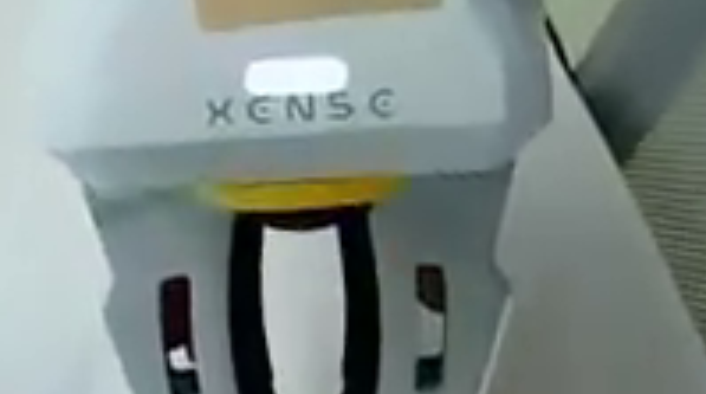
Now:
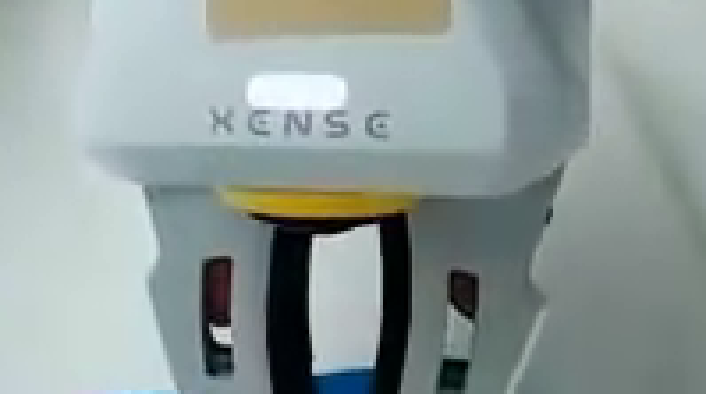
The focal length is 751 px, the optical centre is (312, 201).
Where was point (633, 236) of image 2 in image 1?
hidden
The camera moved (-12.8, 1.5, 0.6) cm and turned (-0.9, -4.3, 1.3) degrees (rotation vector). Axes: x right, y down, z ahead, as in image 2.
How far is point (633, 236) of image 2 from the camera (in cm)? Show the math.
In image 1: hidden, so can't triangulate
Depth ~ 26.9 cm
